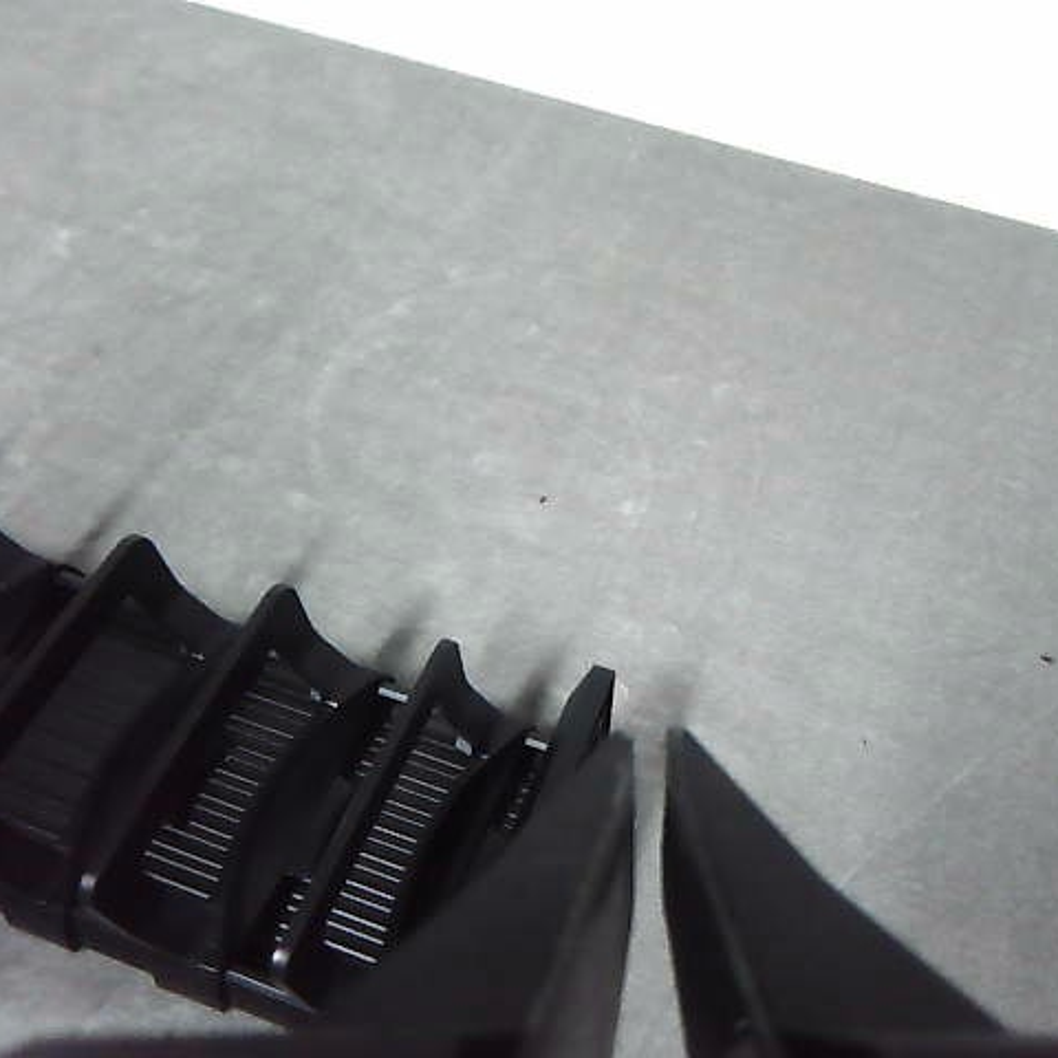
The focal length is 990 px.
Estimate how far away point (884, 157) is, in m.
0.594
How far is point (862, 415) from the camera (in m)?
0.490
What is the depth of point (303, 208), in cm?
54.5
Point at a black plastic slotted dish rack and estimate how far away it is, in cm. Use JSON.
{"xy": [214, 803], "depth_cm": 33.5}
